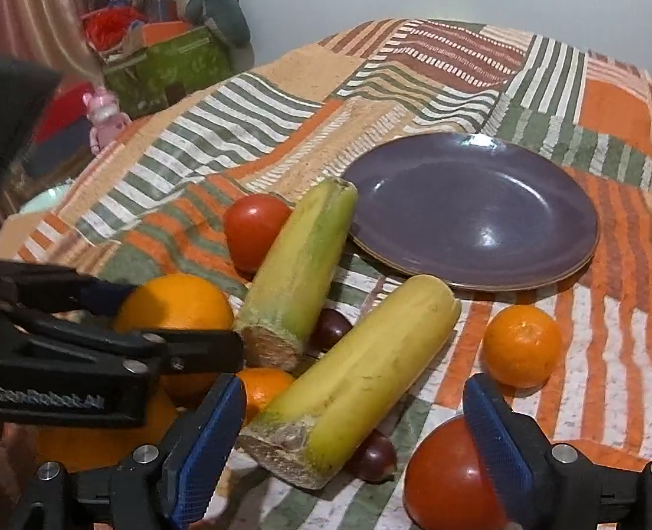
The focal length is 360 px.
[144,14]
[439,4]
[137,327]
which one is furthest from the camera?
[144,14]

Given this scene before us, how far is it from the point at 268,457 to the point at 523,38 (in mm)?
686

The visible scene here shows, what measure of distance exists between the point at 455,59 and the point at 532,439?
20.20 inches

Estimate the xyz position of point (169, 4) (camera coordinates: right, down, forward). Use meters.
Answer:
(-0.677, -1.108, 1.145)

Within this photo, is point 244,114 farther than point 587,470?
Yes

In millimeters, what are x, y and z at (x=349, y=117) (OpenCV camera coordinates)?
(23, -162, 377)

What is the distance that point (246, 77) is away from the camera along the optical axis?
417 millimetres

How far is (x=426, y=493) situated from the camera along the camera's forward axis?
9.5 centimetres

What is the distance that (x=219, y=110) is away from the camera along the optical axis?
0.384m

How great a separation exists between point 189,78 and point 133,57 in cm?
27.2

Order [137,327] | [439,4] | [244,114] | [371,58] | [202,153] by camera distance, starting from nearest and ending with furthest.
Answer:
[137,327] → [202,153] → [244,114] → [371,58] → [439,4]

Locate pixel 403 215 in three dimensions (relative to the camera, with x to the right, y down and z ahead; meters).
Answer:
(0.052, -0.034, 0.240)

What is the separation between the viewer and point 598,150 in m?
0.320

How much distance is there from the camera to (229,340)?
0.149m

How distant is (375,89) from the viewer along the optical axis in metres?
0.401

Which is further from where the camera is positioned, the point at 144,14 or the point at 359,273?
the point at 144,14

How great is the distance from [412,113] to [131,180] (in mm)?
308

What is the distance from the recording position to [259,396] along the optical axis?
13.3 cm

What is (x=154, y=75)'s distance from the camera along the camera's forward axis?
118.8cm

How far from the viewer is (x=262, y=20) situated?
132.6 cm

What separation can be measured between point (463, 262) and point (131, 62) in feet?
5.096

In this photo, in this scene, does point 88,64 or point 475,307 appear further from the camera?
point 88,64

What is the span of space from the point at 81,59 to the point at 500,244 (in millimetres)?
1810
